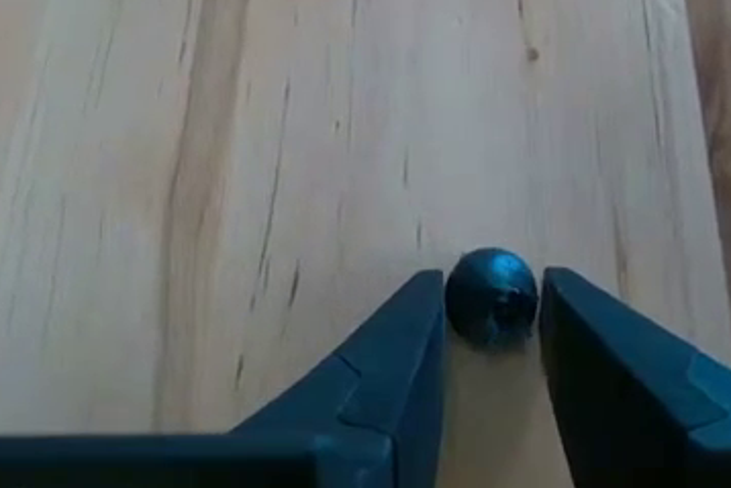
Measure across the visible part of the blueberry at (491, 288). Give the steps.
Actual span ≈ 1.6 cm
Opposite edges: (491, 248), (491, 350)
Apparent span = 350 - 248 = 102 px
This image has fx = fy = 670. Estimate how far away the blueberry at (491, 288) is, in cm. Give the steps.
Distance = focal length · actual span / apparent span = 670 · 1.6 / 102 = 10.5 cm
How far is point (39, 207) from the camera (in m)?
0.122
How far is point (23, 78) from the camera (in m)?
0.132
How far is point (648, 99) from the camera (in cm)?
12.3
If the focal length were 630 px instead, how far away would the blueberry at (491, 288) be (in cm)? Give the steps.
Distance = focal length · actual span / apparent span = 630 · 1.6 / 102 = 9.9 cm
